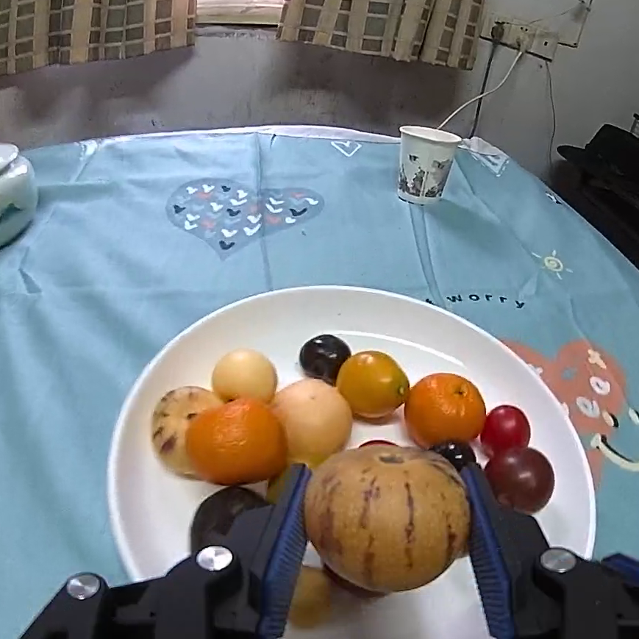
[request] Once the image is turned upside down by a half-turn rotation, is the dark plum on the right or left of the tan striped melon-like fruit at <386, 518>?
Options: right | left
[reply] left
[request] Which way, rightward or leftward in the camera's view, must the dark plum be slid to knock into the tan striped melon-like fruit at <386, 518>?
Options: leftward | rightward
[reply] leftward
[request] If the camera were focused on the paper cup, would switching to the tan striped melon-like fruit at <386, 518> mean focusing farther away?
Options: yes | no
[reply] no
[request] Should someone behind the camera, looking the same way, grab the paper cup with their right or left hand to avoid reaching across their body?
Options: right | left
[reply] right
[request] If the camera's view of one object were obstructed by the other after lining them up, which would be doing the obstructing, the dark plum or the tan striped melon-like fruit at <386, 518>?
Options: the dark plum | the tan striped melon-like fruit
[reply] the tan striped melon-like fruit
